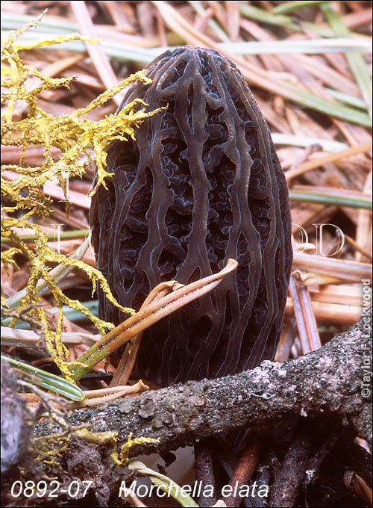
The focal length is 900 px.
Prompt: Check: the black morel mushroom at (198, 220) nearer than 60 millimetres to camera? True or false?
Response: false

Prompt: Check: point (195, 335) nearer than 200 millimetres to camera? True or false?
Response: true

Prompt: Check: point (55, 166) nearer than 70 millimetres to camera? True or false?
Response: false

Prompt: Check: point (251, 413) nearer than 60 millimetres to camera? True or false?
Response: false

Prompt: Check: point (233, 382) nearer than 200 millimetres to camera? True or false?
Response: true

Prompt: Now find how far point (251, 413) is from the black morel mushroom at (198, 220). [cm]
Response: around 2.8 centimetres

